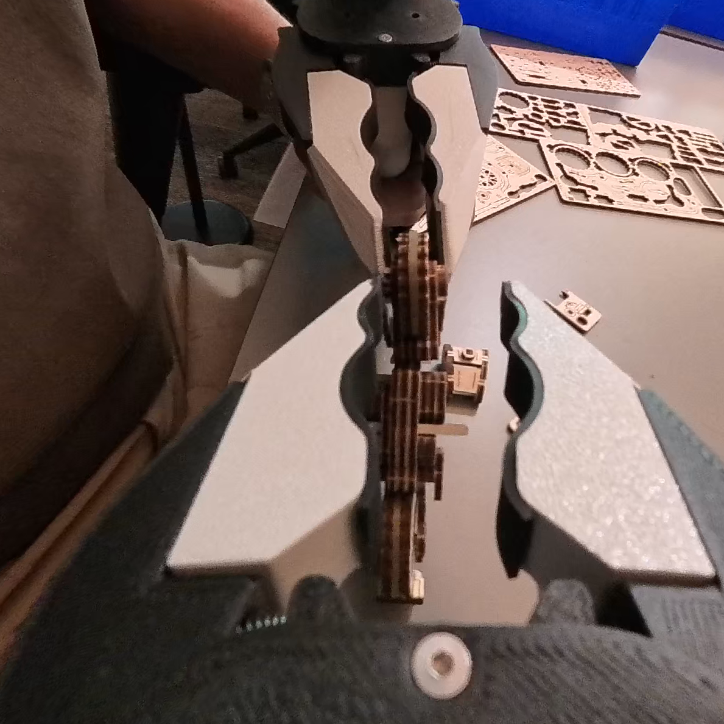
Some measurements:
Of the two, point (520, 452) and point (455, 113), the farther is point (455, 113).
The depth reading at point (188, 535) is 7cm.
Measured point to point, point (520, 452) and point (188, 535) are 5cm apart.
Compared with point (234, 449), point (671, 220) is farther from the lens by 28cm.
